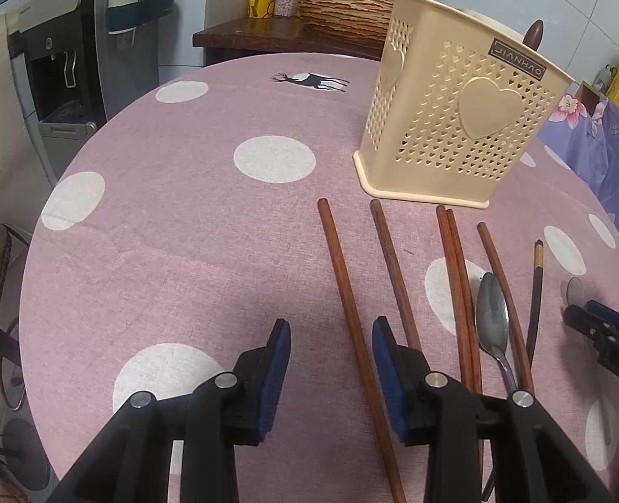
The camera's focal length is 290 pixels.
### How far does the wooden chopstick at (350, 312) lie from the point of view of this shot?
0.162 metres

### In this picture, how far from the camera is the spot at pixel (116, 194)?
0.195 metres

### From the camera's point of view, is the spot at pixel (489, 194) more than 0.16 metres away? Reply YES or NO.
YES

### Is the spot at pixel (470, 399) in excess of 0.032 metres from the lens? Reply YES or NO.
YES

